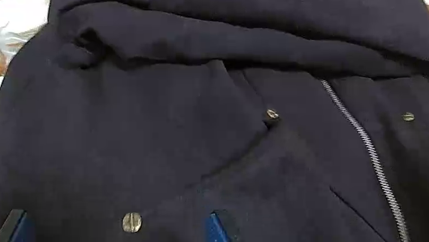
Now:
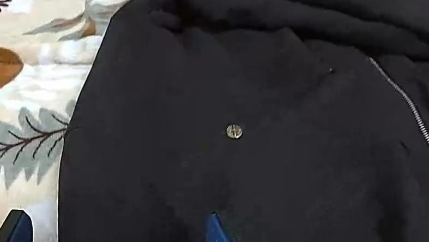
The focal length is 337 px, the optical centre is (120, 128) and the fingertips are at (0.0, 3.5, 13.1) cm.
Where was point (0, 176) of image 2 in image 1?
out of view
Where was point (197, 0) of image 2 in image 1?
[108, 34]
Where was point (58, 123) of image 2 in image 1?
out of view
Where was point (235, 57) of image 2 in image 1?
[153, 101]
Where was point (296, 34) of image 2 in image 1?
[227, 67]
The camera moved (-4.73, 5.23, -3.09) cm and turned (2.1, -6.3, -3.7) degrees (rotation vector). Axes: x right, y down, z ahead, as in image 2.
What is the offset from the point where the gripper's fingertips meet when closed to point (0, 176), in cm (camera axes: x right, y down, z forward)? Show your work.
Same point in image 1: out of view, so can't triangulate
Depth ≈ 23.4 cm
Right of the camera ≈ -8.8 cm
Down from the camera ≈ 3.6 cm
Offset = (right, down, depth) − fingertips = (-8.8, 3.6, 23.4) − (0.0, 3.5, 13.1) = (-8.8, 0.1, 10.3) cm
Between the fingers? no
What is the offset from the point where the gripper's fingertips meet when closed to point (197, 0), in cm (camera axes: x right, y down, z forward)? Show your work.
Same point in image 1: (108, 34)
Lens distortion: too large to triangulate
Depth ≈ 28.4 cm
Right of the camera ≈ 7.0 cm
Down from the camera ≈ -11.6 cm
Offset = (right, down, depth) − fingertips = (7.0, -11.6, 28.4) − (0.0, 3.5, 13.1) = (7.0, -15.1, 15.3) cm
Between the fingers? no
